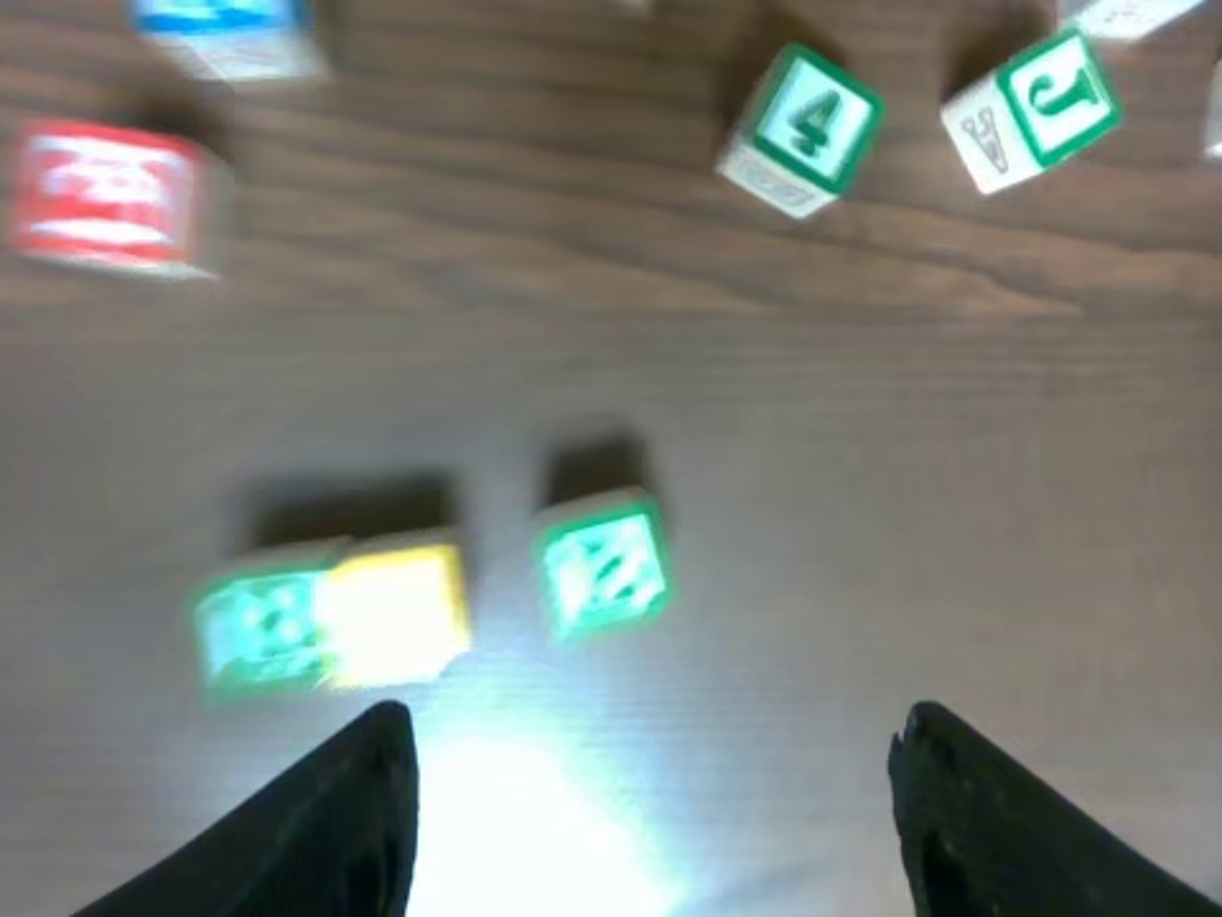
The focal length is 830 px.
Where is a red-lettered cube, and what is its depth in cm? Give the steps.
Position in the image: (118, 187)
Edges: (107, 269), (126, 130)
Size in pixels = √((126 − 107)² + (269 − 130)²) = 140 px
True size ≈ 3.3 cm
Depth = focal length × true size ÷ size in pixels = 830 × 3.3 ÷ 140 = 19.6 cm
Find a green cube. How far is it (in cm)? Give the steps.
Position in the image: (604, 564)
Edges: (542, 576), (664, 552)
Size in pixels = √((664 − 542)² + (576 − 552)²) = 124 px
True size ≈ 3.3 cm
Depth = focal length × true size ÷ size in pixels = 830 × 3.3 ÷ 124 = 22.1 cm
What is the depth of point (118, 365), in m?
0.224
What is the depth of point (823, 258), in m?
0.251
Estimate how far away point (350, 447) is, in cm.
23.5
